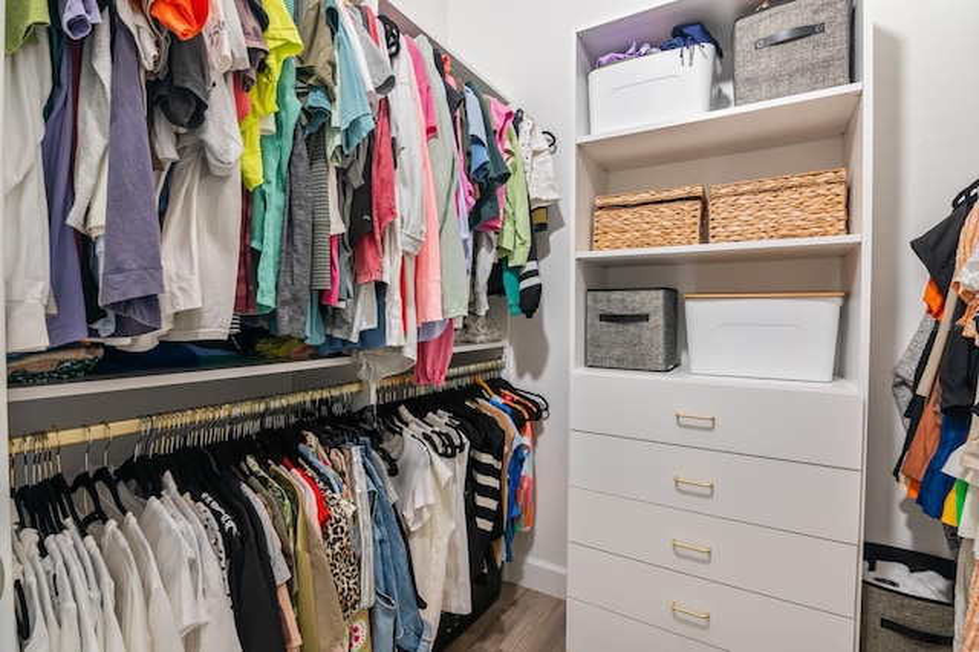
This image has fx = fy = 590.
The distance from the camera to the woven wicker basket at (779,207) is 1.473 m.
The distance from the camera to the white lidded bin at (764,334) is 1.500 m.
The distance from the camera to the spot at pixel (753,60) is 1.508 m.
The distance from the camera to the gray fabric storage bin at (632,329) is 1.670 m.
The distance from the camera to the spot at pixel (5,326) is 0.788 m.
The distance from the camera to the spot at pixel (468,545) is 1.636 m.
